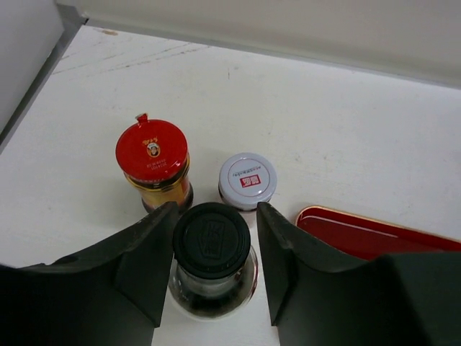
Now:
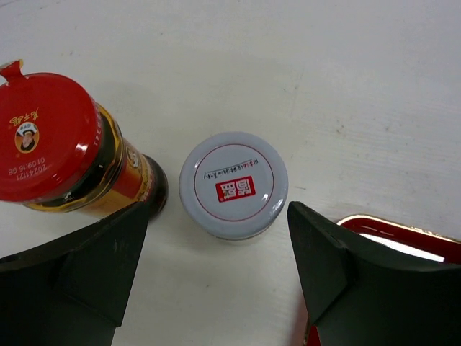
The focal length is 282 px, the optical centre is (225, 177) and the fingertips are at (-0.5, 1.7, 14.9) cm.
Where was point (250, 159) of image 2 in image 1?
[256, 166]
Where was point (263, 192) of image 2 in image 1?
[264, 182]
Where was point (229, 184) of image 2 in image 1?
[246, 179]
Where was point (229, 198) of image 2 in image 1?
[247, 185]
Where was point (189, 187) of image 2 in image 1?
[225, 179]
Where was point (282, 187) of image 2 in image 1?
[274, 182]
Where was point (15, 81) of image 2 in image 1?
[143, 123]
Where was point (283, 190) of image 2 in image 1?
[274, 183]
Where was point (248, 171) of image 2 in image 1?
[256, 172]
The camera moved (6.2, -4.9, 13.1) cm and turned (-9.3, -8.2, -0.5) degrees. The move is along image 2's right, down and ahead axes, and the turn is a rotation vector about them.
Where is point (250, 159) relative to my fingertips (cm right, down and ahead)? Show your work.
Match in image 1: (256, 166)
Lens distortion: small
With the camera's turn undone = (256, 166) rotated by (9.3, 8.2, 0.5) degrees = (299, 119)
Shift in x = 299 - 250 = 49 px
Pixels from centre = 299 - 225 = 74 px
Depth = (focal length * move right - pixels from centre * move ahead) / shift = (282 * 6.2 - 74 * 13.1) / 49 = (1748.4 - 969.4) / 49 = 779 / 49 = 15.9 cm
Right of the camera = (x - centre x) * depth / focal length = (250 - 225) * 15.9 / 282 = 1.4 cm
Down from the camera = (y - centre y) * depth / focal length = (159 - 177) * 15.9 / 282 = -1.0 cm
Offset = (right, down, depth) - fingertips = (1.4, -1.0, 15.9) - (-0.5, 1.7, 14.9) = (1.9, -2.7, 1.0) cm
Would the fingertips close on that exact spot? no
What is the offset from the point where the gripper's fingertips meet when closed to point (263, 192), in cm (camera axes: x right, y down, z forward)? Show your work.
Match in image 1: (264, 182)
Lens distortion: small
With the camera's turn undone = (264, 182) rotated by (9.3, 8.2, 0.5) degrees = (307, 136)
Shift in y = 136 - 192 = -56 px
Pixels from centre = 136 - 177 = -41 px
Depth = (focal length * move down - pixels from centre * move ahead) / shift = (282 * (-4.9) - (-41) * 13.1) / (-56) = (-1381.8 - (-537.1)) / (-56) = -844.7 / (-56) = 15.1 cm
Right of the camera = (x - centre x) * depth / focal length = (263 - 225) * 15.1 / 282 = 2.0 cm
Down from the camera = (y - centre y) * depth / focal length = (192 - 177) * 15.1 / 282 = 0.8 cm
Offset = (right, down, depth) - fingertips = (2.0, 0.8, 15.1) - (-0.5, 1.7, 14.9) = (2.5, -0.9, 0.2) cm
Would the fingertips close on that exact spot? maybe
